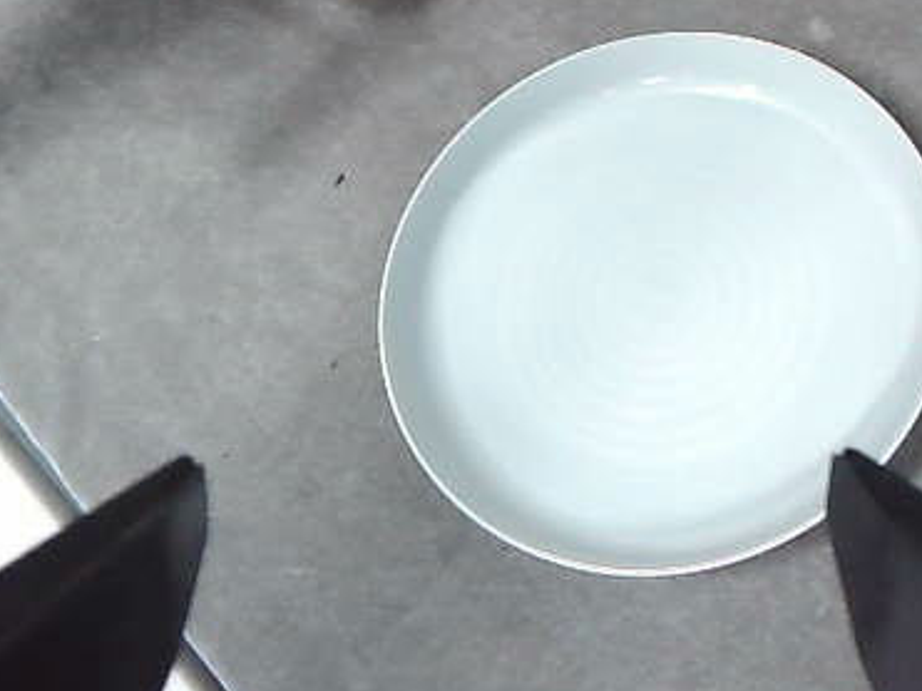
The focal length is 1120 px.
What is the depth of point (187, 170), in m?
0.470
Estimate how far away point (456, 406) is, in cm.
37.3
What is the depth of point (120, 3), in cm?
53.0
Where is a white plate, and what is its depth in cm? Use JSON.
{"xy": [672, 279], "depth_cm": 37.0}
